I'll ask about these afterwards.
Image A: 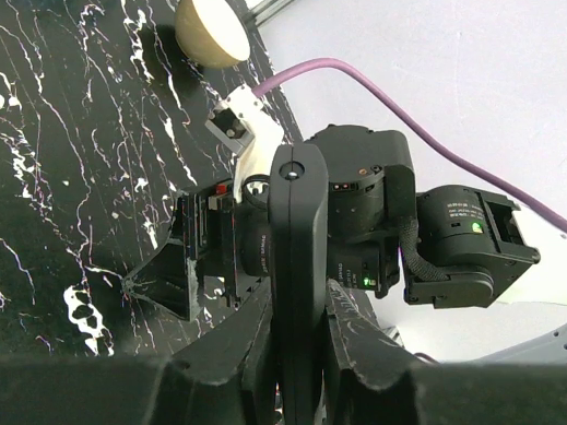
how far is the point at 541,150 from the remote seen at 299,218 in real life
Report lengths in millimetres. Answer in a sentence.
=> As the crow flies, the remote seen at 299,218 to the point at 541,150 is 781 millimetres.
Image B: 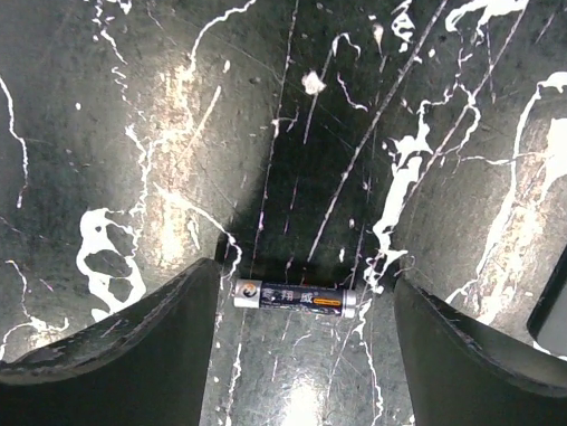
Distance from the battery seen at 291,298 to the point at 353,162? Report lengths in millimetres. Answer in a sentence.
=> Going straight from the point at 353,162 to the battery seen at 291,298 covers 50 millimetres.
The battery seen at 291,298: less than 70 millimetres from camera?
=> nope
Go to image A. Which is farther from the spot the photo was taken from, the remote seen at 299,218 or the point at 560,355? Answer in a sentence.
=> Looking at the remote seen at 299,218 and the point at 560,355, the one further back is the point at 560,355.
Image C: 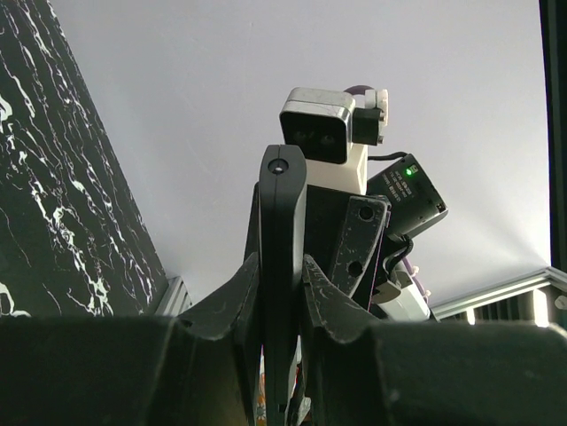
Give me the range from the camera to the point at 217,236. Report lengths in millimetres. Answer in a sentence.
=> The point at 217,236 has a depth from the camera of 805 millimetres.
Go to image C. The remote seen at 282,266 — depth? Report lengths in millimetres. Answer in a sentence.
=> The remote seen at 282,266 lies at roughly 100 millimetres from the camera.
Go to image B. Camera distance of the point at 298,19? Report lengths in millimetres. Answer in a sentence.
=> The distance from the camera to the point at 298,19 is 128 millimetres.
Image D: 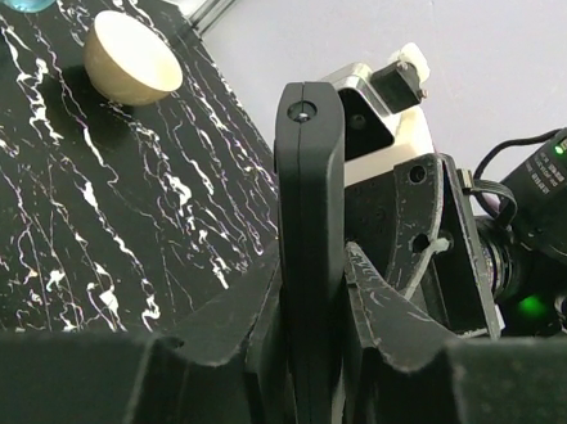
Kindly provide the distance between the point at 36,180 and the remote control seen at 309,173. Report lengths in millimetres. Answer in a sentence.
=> The actual distance between the point at 36,180 and the remote control seen at 309,173 is close to 427 millimetres.
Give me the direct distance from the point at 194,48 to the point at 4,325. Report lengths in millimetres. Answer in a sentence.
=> A string stretched from the point at 194,48 to the point at 4,325 would measure 586 millimetres.
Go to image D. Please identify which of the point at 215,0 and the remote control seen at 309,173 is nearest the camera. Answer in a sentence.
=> Of the point at 215,0 and the remote control seen at 309,173, the camera is closer to the remote control seen at 309,173.
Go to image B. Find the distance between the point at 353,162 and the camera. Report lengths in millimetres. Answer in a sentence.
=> The point at 353,162 has a depth from the camera of 139 millimetres.
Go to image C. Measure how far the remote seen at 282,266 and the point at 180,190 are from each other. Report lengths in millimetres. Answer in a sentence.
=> The real-world distance between the remote seen at 282,266 and the point at 180,190 is approximately 709 millimetres.
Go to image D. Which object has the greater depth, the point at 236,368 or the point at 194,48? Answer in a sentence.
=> Between the point at 236,368 and the point at 194,48, the greater distance from the camera belongs to the point at 194,48.
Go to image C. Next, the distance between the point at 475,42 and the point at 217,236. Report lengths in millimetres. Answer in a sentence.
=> distance from the point at 475,42 to the point at 217,236 is roughly 709 millimetres
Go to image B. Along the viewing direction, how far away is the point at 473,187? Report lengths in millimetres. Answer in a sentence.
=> From where the picture was taken, the point at 473,187 is about 137 millimetres away.
